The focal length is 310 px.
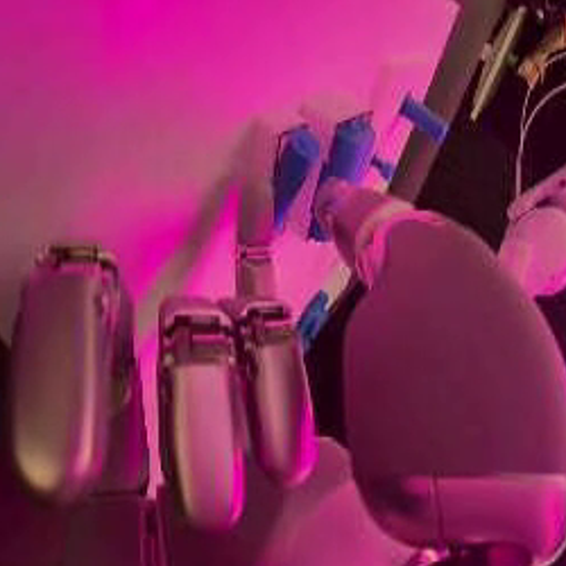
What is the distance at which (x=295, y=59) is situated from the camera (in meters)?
0.117

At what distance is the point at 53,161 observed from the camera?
0.219 ft

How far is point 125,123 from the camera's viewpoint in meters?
0.079

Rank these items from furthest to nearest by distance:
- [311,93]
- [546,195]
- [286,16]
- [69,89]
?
[546,195] > [311,93] > [286,16] > [69,89]

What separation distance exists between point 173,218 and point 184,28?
0.058 m

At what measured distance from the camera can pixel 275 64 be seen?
110 mm

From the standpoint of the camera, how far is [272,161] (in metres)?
0.127

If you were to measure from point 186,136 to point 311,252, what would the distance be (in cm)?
17.4

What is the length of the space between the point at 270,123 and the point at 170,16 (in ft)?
0.188

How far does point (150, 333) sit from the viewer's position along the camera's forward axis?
14.1cm

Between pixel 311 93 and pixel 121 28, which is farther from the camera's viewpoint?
pixel 311 93

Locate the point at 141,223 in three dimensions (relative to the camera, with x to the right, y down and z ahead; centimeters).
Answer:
(-5.2, -1.7, 10.4)

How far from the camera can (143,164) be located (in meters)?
0.092

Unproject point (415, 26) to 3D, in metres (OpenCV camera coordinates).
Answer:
(0.097, -0.156, 0.183)

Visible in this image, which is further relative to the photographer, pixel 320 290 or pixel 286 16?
pixel 320 290

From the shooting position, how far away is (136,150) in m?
0.087

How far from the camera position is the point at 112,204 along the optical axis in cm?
9.0

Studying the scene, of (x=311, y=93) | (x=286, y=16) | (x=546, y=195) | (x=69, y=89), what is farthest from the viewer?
(x=546, y=195)

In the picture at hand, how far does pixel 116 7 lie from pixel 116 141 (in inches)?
1.23

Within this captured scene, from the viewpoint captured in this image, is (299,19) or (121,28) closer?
(121,28)

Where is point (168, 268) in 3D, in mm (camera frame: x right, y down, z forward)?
(-50, -5, 129)

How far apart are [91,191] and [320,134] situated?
0.099 meters

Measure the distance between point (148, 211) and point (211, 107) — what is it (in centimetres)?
3.8
